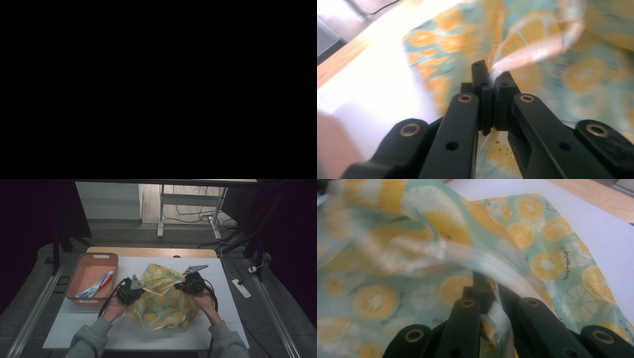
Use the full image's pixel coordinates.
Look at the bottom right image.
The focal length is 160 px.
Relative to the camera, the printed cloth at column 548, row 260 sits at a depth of 8.9 inches.
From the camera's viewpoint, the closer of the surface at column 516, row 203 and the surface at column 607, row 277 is the surface at column 607, row 277.
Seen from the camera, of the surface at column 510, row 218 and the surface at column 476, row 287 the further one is the surface at column 510, row 218.
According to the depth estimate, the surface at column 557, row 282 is 8.2 inches from the camera.
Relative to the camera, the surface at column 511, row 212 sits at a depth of 10.4 inches.
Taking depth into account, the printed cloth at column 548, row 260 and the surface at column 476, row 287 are 6.8 inches apart.
